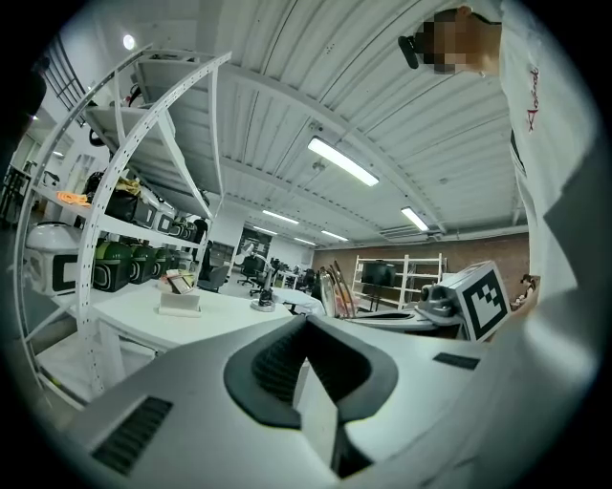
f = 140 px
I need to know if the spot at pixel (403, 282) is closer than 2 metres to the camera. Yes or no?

no

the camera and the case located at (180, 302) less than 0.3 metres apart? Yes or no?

no

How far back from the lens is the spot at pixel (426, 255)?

3.51 metres

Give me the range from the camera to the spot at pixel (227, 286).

3.90 metres

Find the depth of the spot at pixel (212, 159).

1.15 metres

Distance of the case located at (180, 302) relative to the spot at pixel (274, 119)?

2.31 metres

